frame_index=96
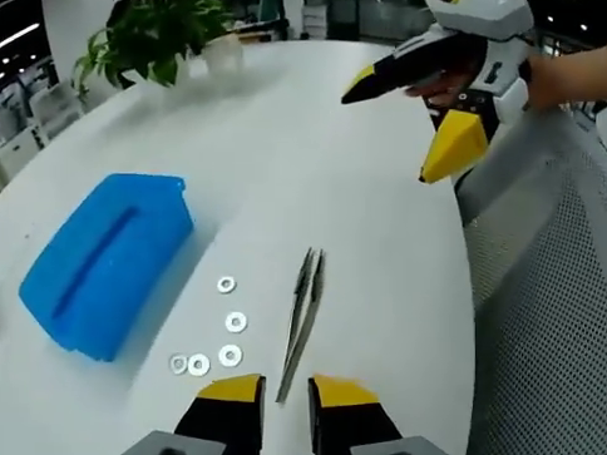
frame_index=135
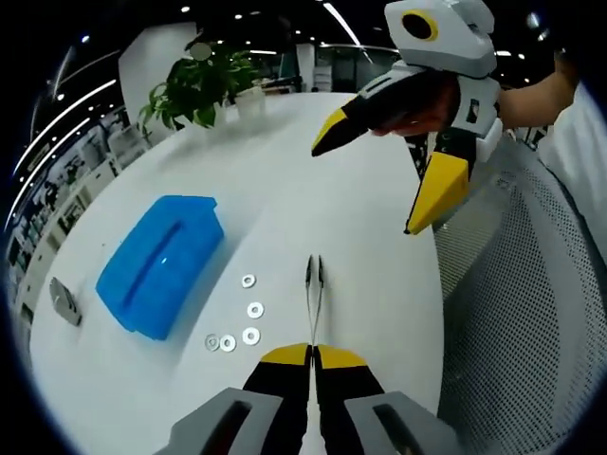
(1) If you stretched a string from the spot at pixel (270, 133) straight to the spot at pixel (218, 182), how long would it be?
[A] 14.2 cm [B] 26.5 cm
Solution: [B]
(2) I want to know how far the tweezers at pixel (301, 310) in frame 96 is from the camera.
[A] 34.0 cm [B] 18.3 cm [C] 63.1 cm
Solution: [B]
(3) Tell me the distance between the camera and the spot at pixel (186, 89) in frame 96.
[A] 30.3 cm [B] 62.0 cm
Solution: [B]
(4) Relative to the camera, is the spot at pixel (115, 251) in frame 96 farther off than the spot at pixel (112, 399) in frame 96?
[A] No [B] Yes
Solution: [B]
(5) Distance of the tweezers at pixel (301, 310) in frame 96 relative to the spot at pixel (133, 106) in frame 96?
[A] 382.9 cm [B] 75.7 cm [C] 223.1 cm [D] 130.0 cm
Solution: [B]
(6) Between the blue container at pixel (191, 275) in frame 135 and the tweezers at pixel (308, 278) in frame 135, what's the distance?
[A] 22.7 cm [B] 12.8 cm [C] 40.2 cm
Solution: [B]
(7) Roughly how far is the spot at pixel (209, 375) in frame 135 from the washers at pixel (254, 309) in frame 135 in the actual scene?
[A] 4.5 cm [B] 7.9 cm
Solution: [B]
